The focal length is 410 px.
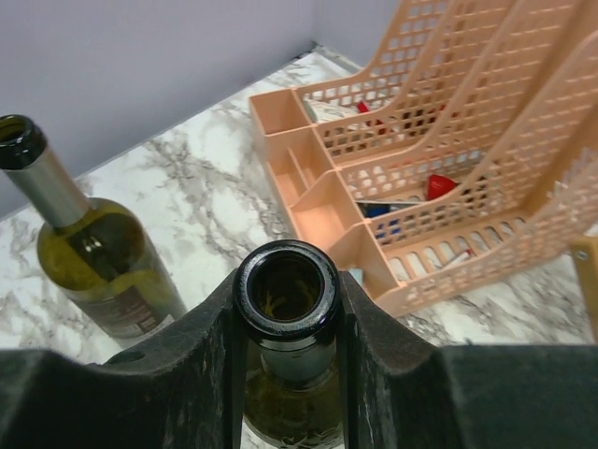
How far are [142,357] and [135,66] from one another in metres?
0.610

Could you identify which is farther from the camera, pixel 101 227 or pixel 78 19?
pixel 78 19

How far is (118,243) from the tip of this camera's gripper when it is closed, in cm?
18.8

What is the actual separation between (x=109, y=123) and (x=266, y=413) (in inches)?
23.20

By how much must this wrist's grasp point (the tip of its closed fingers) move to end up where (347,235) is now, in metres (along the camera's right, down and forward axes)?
(0.053, -0.008, 0.288)

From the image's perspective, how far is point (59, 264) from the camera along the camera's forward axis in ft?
0.906

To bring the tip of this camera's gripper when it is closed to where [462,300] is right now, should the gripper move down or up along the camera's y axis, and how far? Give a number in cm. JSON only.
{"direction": "down", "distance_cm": 7.1}

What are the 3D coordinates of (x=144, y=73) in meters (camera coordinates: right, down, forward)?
(-0.229, -0.224, 0.605)

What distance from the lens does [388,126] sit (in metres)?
0.571

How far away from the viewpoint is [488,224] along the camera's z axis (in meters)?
0.536

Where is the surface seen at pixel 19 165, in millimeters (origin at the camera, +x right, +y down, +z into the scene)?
(-147, -31, 215)

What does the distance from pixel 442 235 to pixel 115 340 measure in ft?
1.299

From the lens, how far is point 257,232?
530mm

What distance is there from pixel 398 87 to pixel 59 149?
50.7 cm

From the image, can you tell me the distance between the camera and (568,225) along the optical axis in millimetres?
425

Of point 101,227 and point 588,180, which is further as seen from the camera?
point 588,180

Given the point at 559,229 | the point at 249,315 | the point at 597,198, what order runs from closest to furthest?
the point at 249,315 → the point at 597,198 → the point at 559,229

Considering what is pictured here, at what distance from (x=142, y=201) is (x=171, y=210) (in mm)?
45

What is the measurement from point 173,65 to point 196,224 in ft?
0.893

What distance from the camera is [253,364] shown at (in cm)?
13.8

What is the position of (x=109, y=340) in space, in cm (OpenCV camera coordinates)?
(-20.7, 12.7, 44.5)

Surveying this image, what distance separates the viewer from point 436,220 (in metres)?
0.495

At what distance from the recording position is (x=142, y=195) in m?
0.563

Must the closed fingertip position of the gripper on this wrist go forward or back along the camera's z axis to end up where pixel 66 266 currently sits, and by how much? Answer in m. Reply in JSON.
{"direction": "forward", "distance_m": 0.128}

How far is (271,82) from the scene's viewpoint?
0.716 meters

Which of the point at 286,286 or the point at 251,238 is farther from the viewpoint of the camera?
the point at 251,238

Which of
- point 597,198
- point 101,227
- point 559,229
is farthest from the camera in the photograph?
point 559,229
